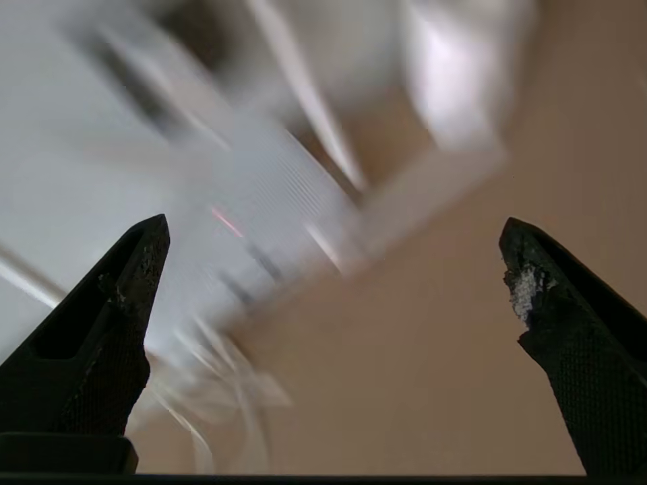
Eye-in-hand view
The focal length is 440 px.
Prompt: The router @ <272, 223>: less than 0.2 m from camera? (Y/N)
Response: N

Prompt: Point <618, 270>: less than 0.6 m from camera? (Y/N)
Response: Y

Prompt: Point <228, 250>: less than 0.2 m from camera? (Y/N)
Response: N

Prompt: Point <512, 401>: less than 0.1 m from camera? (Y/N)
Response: N

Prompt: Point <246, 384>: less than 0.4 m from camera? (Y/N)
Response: Y

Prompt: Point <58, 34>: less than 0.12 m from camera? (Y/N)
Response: N

